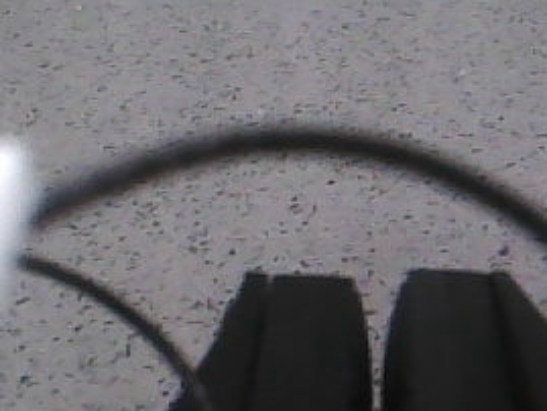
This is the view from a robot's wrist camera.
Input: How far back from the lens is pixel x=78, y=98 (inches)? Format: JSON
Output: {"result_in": 13.1}
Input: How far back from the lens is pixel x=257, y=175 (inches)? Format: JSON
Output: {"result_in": 11.0}
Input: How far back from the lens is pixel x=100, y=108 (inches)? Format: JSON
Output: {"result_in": 12.8}
